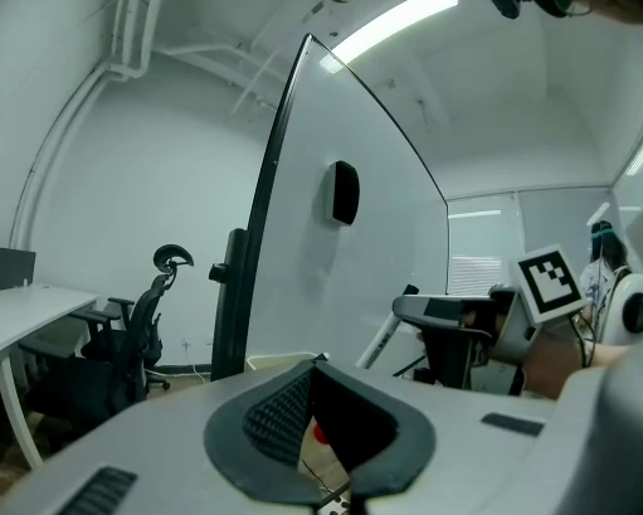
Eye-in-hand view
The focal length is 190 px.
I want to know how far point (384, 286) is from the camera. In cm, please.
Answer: 47 centimetres
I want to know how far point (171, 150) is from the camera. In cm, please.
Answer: 146 centimetres
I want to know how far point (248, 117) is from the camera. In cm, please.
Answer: 206 centimetres
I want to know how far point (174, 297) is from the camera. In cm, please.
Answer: 153 centimetres
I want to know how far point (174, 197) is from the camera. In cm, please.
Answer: 152 centimetres
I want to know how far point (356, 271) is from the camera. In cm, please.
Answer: 39 centimetres
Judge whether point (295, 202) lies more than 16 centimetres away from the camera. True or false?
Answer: True
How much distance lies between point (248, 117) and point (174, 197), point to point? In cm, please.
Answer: 142 centimetres
